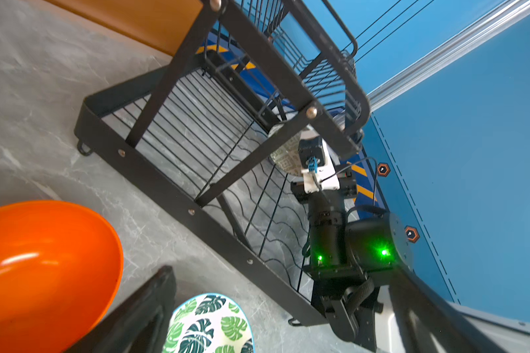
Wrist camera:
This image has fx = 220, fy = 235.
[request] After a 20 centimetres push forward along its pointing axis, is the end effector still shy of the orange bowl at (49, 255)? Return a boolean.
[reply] false
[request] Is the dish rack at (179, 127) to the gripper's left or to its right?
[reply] left
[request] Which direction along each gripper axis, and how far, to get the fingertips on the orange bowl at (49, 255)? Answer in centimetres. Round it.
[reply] left: 21 centimetres, down: 8 centimetres, forward: 7 centimetres
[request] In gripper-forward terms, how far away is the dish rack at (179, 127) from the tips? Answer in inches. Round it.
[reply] 11 inches
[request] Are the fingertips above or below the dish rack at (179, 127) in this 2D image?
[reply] below
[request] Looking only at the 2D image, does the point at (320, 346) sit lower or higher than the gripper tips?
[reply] lower
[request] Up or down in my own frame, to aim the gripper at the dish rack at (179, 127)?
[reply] down
